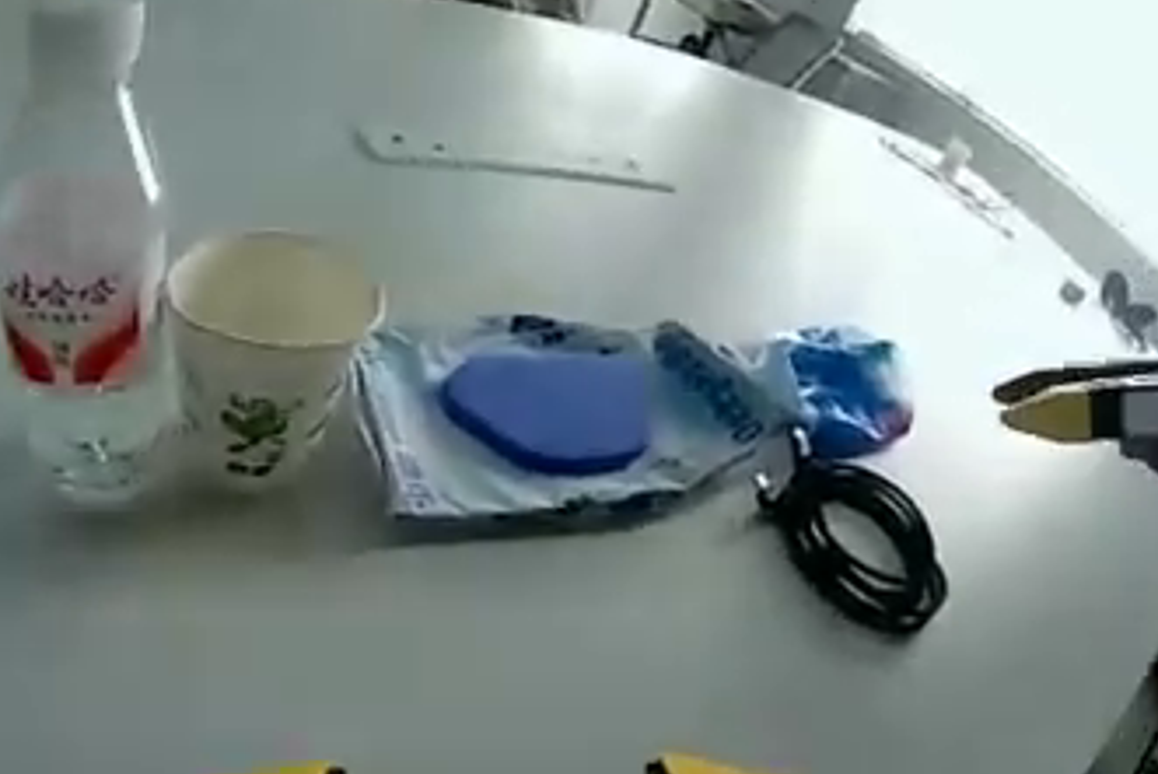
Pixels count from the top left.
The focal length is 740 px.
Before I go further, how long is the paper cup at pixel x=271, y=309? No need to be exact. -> About 86 millimetres.
